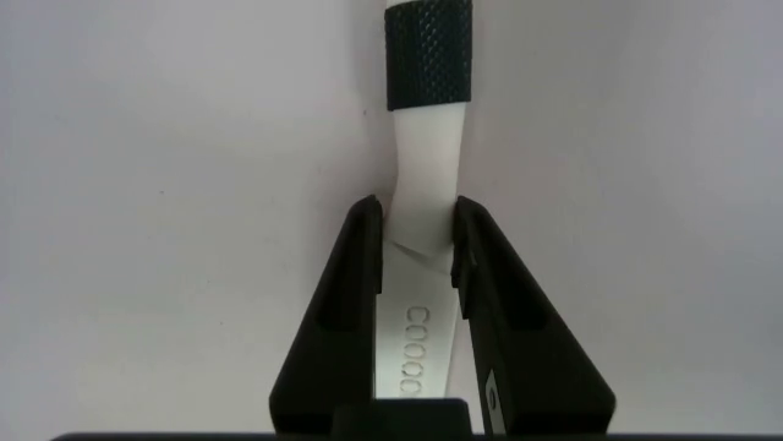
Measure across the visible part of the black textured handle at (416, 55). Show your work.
Real span ≈ 2.3 cm
Edge pixels: (385, 55), (471, 55)
Span in pixels = 471 − 385 = 86 px
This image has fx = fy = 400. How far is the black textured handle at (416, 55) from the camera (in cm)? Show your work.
Depth = focal length × real span / span in pixels = 400 × 2.3 / 86 = 10.7 cm
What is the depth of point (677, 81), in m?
0.115
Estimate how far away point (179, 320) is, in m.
0.131
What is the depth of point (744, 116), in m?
0.119
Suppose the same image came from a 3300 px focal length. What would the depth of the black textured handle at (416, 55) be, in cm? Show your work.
Depth = focal length × real span / span in pixels = 3300 × 2.3 / 86 = 88.3 cm
